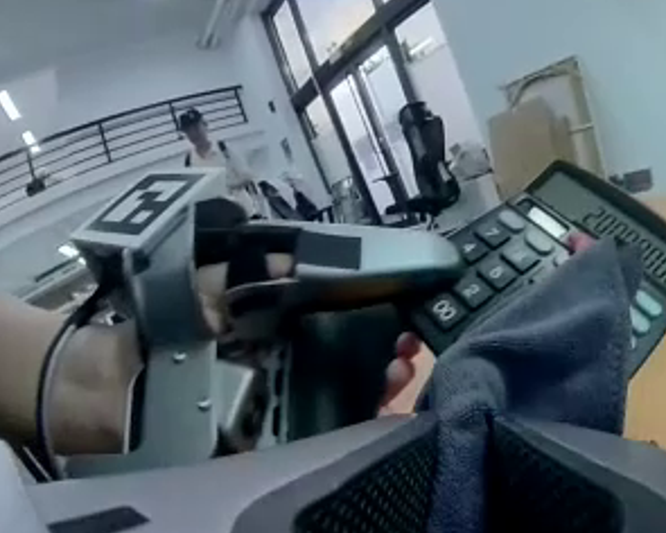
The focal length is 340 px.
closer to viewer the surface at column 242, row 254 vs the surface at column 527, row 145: the surface at column 242, row 254
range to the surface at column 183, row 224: 151 millimeters
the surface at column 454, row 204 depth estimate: 2477 millimeters
